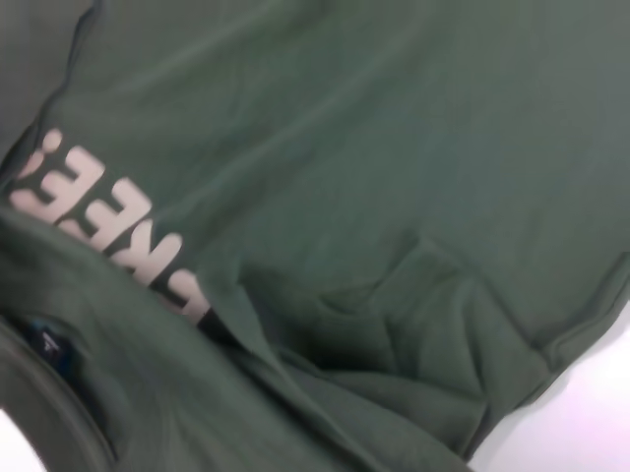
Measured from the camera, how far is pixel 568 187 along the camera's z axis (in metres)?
0.34

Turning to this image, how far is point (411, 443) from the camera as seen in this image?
0.975ft

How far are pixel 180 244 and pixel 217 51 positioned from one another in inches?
5.30

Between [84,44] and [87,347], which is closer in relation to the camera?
[87,347]

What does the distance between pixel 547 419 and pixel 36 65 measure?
388mm

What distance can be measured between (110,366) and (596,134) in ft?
1.00

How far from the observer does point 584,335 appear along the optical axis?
311 millimetres

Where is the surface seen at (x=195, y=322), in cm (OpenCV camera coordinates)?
(-7.1, 4.8, 34.0)

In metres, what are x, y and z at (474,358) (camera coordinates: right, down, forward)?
(0.081, 0.064, 0.317)

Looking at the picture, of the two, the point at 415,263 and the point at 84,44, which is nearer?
the point at 415,263

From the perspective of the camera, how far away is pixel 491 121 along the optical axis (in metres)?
0.36

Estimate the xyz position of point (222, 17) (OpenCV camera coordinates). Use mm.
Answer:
(-69, -155, 422)

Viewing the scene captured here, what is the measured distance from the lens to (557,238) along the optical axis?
33.5 cm

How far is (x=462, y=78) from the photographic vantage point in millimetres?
378

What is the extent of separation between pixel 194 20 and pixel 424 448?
312 millimetres

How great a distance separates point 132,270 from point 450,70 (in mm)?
233

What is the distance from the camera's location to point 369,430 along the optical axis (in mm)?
302

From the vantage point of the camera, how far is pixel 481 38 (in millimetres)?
387

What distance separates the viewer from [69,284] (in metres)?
0.34

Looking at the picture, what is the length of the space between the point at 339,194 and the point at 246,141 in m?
0.07
